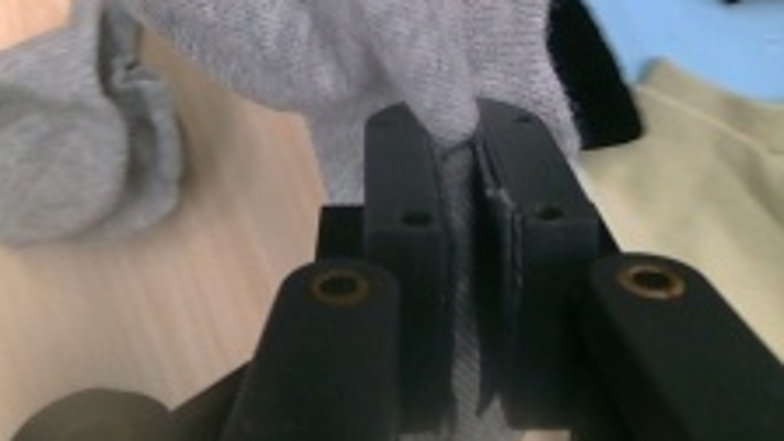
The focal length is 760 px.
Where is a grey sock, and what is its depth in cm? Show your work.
Pixel: (50, 134)
Endpoints: (1, 54), (134, 230)
Apparent size = sqrt((134 - 1)**2 + (230 - 54)**2) = 221 px
Actual size ~ 6.6 cm
Distance from the camera = focal length * actual size / apparent size = 760 * 6.6 / 221 = 22.7 cm
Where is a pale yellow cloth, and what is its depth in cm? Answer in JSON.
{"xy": [740, 194], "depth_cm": 25.0}
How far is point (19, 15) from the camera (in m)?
0.259
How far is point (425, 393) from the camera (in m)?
0.078
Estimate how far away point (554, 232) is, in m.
0.078
